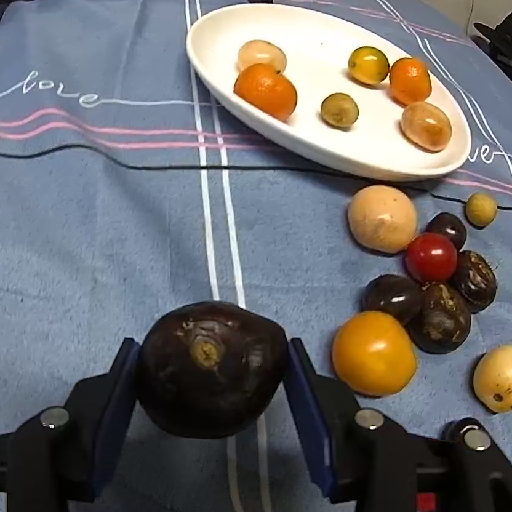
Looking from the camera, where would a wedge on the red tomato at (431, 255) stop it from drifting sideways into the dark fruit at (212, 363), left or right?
Left.
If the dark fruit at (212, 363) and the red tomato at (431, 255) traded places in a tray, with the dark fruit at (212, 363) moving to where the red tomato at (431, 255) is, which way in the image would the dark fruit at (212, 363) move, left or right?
Right.
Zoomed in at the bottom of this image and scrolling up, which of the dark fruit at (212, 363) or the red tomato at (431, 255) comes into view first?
The dark fruit.
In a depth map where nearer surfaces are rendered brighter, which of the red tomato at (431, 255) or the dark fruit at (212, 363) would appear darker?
The red tomato.
